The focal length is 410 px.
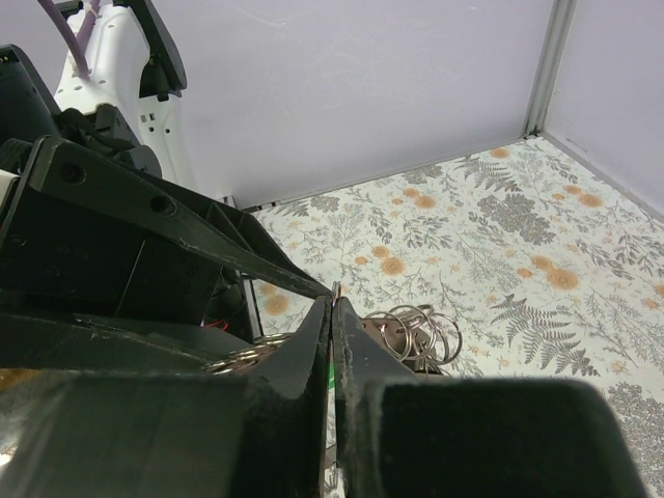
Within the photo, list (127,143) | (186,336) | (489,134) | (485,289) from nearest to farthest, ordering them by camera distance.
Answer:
1. (186,336)
2. (127,143)
3. (485,289)
4. (489,134)

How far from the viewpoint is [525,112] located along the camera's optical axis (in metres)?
0.948

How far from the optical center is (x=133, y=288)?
170mm

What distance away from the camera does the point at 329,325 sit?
0.385ft

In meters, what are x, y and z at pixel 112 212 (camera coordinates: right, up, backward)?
(-0.085, 0.016, -0.153)

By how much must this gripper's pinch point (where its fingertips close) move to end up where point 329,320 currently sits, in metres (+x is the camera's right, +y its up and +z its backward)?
(-0.001, -0.001, 0.029)

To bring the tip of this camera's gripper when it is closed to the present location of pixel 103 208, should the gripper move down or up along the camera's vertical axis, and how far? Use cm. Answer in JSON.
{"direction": "up", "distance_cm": 3.6}

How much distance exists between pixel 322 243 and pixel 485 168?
391 mm

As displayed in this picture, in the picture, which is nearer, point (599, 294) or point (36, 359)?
point (36, 359)

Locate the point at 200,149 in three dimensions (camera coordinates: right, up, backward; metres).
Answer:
(-0.262, 0.202, -0.786)

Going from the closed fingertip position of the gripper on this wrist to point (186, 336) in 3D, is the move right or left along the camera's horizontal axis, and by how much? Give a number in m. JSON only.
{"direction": "left", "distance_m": 0.064}

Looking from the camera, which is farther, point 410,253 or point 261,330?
point 410,253

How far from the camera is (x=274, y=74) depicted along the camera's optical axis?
0.731m

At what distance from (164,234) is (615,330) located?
0.616 metres

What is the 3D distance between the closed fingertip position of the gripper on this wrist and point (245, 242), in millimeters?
68

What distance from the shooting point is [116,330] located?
0.524ft

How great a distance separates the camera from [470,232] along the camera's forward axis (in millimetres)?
723

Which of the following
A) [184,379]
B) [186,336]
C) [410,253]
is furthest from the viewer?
[410,253]

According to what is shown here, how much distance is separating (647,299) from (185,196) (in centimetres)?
66.7

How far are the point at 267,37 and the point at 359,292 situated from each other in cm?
45.8

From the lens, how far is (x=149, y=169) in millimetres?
301

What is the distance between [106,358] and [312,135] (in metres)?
0.733

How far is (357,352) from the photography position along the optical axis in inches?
3.59

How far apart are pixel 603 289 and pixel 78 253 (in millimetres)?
680

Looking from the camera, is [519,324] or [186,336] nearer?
[186,336]

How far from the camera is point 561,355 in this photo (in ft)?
1.775

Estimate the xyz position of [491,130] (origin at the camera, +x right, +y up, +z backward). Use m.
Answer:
(0.368, 0.292, -0.955)
